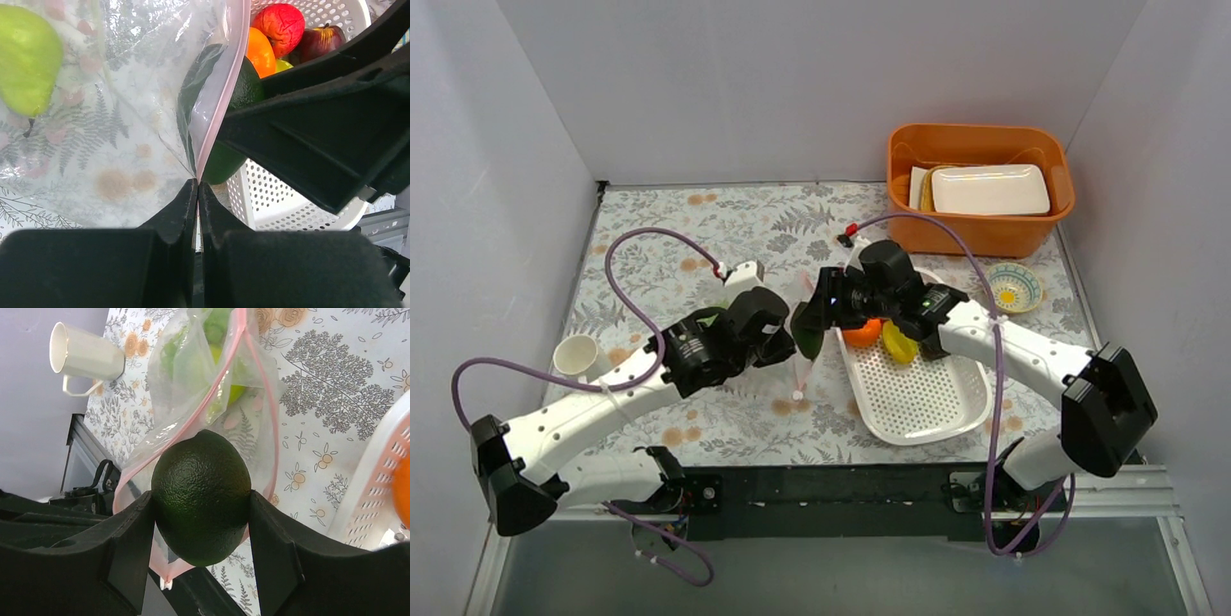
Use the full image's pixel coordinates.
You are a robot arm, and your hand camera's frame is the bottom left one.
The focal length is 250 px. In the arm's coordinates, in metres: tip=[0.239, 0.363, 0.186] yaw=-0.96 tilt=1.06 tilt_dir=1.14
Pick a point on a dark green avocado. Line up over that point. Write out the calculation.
Dark green avocado: at (201, 496)
Going straight down, the gripper lands at: (202, 497)
Offset right in the picture ≈ 0.018 m
Offset up in the picture ≈ 0.005 m
Picture right, in the arm's axes = (cos(yaw), sin(yaw)) = (cos(-0.96), sin(-0.96)) = (0.574, -0.819)
Picture up, in the arm's axes = (-sin(yaw), cos(yaw)) = (0.819, 0.574)
Move = offset right * picture right + offset up * picture up = 0.018 * (0.574, -0.819) + 0.005 * (0.819, 0.574) = (0.014, -0.012) m
New position = tip + move = (0.239, 0.363) + (0.014, -0.012) = (0.253, 0.351) m
Length of the move = sqrt(0.014^2 + (-0.012)^2) = 0.018 m
Lined up to begin with (within 0.02 m)? 0.018 < 0.02, so yes
